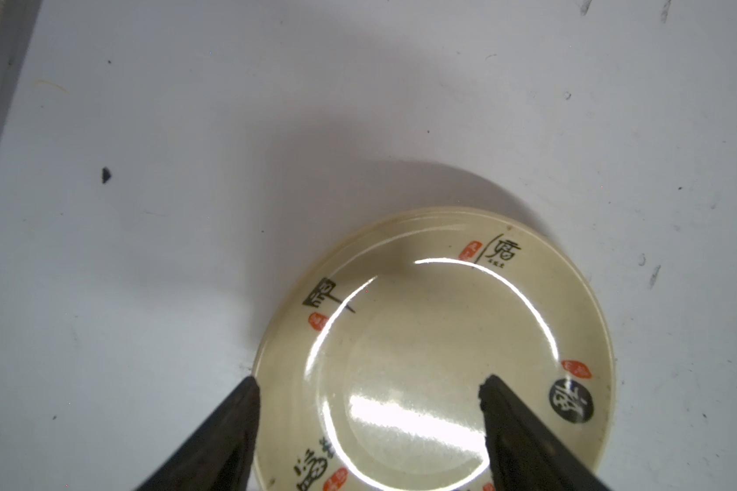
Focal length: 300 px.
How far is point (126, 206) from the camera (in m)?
0.12
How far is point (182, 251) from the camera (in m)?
0.12
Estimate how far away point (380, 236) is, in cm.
11.4
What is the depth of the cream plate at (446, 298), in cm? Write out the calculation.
Actual span ≈ 14.6 cm
Edges: (260, 349), (610, 349)
Span in the image = 610 - 260 = 350 px
Distance from the camera = focal length · actual span / span in the image = 300 · 14.6 / 350 = 12.5 cm
